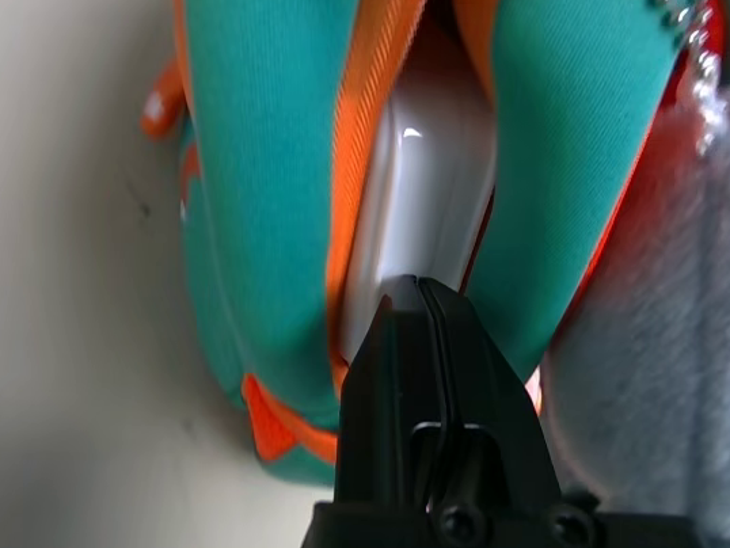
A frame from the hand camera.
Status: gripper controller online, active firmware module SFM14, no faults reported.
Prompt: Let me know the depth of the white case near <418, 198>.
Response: 11.0 cm

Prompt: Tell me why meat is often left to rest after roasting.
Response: Resting lets the juices settle back into the meat so it stays moist when cut.

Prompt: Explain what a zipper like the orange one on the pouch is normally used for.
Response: It is used to open and close a pouch or bag.

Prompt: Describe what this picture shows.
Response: A black gripper reaches toward a smooth, shiny white object inside an open teal pouch with orange zip edging, with a grey fuzzy item and a beaded metal chain on the right.

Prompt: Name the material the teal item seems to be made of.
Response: Soft, stretchy fabric

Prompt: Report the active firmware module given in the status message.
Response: The active firmware module is SFM14.

